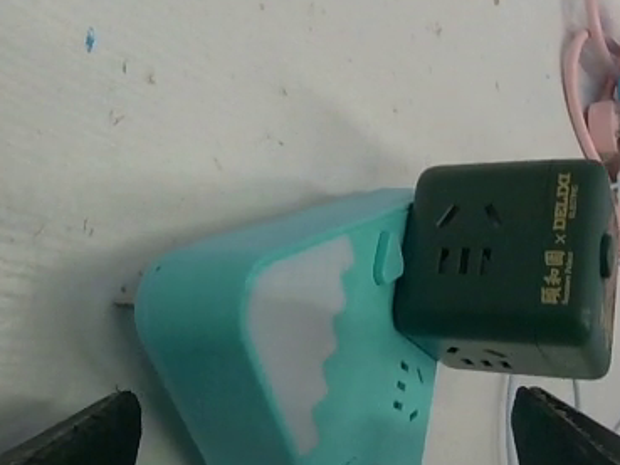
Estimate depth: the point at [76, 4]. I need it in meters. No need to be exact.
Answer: 0.17 meters.
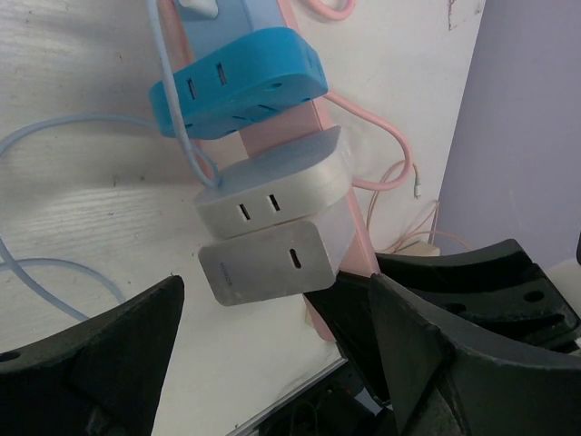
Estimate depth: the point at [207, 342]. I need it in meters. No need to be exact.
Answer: 0.29 meters.
